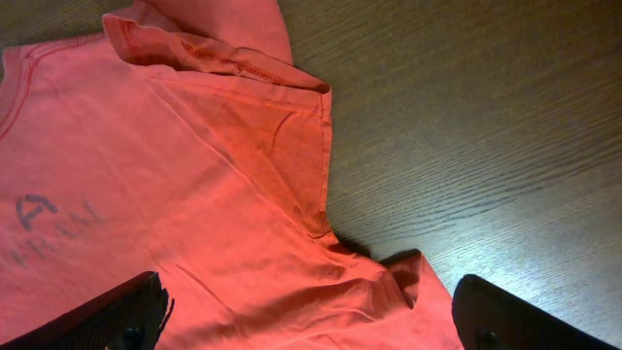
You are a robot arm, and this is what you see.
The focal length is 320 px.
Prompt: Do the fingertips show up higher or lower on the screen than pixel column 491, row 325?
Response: Higher

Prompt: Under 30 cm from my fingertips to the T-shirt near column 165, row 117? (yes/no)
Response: Yes

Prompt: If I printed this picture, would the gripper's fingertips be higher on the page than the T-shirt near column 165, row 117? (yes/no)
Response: No

